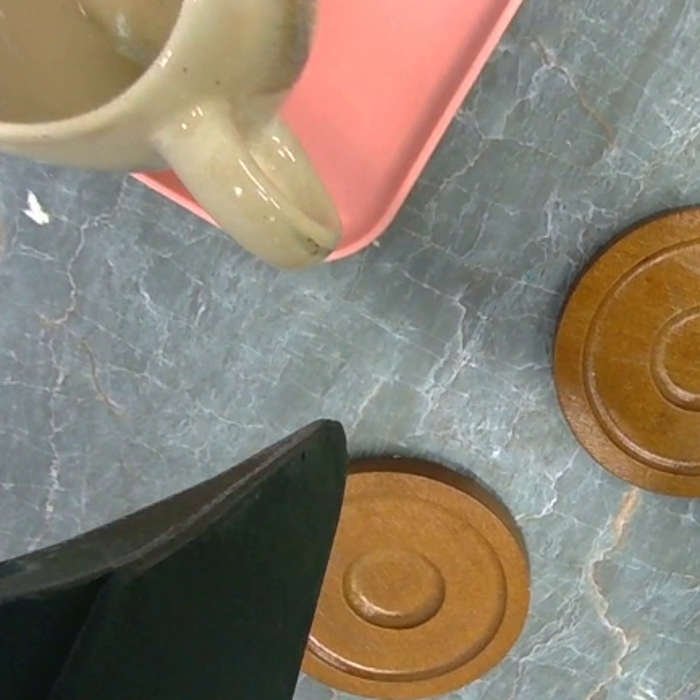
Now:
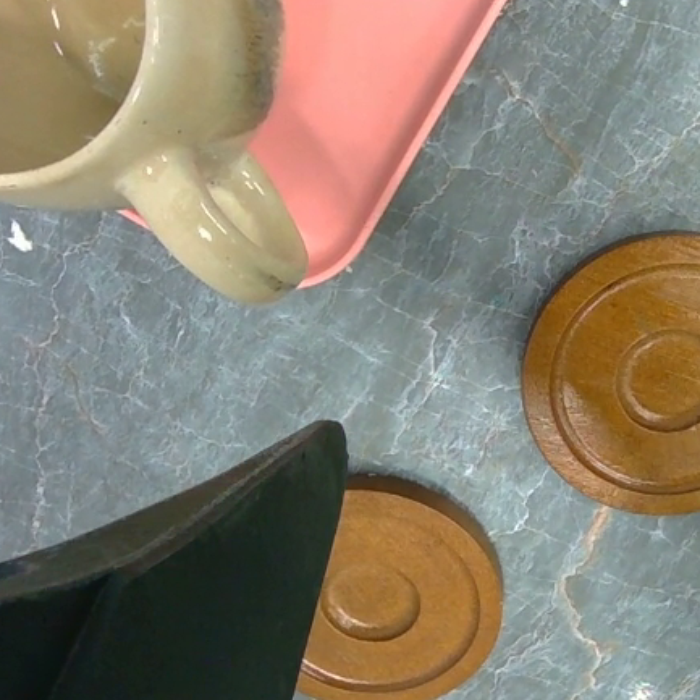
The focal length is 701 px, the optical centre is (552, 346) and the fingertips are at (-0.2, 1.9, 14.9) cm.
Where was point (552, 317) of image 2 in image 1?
[585, 292]
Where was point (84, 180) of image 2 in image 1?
[119, 132]
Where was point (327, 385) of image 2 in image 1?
[352, 364]
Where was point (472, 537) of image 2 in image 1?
[500, 521]
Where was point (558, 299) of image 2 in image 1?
[592, 274]
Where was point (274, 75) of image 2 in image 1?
[310, 32]
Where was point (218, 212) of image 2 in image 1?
[256, 169]
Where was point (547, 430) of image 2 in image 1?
[578, 410]
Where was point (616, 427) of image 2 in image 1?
[649, 406]
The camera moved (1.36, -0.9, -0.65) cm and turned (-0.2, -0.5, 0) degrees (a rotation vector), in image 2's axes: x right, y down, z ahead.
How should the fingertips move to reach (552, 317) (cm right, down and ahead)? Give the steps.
In image 1: (585, 292)
Lens distortion: small
Corrected for the turn = (585, 292) rotated by (0.2, 0.5, 0) degrees = (591, 290)
Disparity in x = 591 - 552 = 39 px
Pixels from centre = 591 - 552 = 39 px
Depth = (focal length * move right - pixels from centre * move ahead) / disparity = (701 * 1.36 - 39 * (-0.65)) / 39 = (953.36 - (-25.35)) / 39 = 978.71 / 39 = 25.1 cm
Right of the camera = (x - centre x) * depth / focal length = (552 - 552) * 25.1 / 701 = 0.0 cm
Down from the camera = (y - centre y) * depth / focal length = (317 - 346) * 25.1 / 701 = -1.0 cm
Offset = (right, down, depth) - fingertips = (0.0, -1.0, 25.1) - (-0.2, 1.9, 14.9) = (0.2, -2.9, 10.2) cm
Would closing now pinch that exact spot? no
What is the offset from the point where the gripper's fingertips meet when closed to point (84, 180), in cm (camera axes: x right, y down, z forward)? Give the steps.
In image 1: (119, 132)
Lens distortion: small
Corrected for the turn = (119, 132) rotated by (0.2, 0.5, 0) degrees = (127, 130)
Disparity in y = 130 - 180 = -50 px
Pixels from centre = 130 - 346 = -216 px
Depth = (focal length * move down - pixels from centre * move ahead) / disparity = (701 * (-0.9) - (-216) * (-0.65)) / (-50) = (-630.9 - 140.4) / (-50) = -771.3 / (-50) = 15.4 cm
Right of the camera = (x - centre x) * depth / focal length = (84 - 552) * 15.4 / 701 = -10.3 cm
Down from the camera = (y - centre y) * depth / focal length = (180 - 346) * 15.4 / 701 = -3.6 cm
Offset = (right, down, depth) - fingertips = (-10.3, -3.6, 15.4) - (-0.2, 1.9, 14.9) = (-10.1, -5.5, 0.5) cm
Would closing now pinch that exact spot? no
